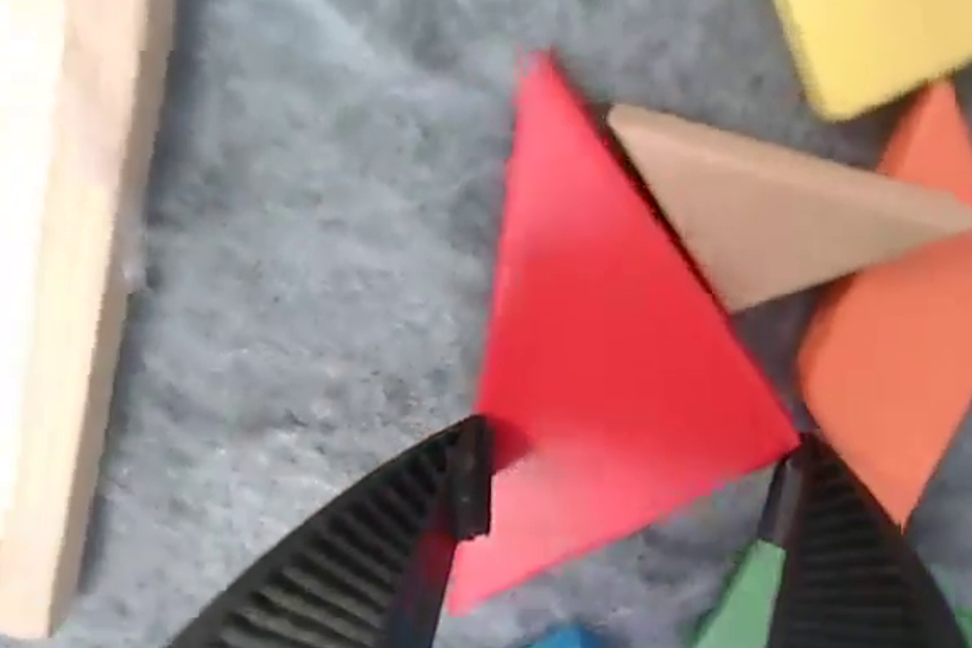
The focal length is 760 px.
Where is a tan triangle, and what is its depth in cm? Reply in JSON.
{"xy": [768, 211], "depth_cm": 10.5}
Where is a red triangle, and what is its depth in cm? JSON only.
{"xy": [608, 373], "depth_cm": 11.6}
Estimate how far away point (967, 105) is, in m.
0.109
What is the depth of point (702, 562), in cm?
13.9
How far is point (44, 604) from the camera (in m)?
0.133
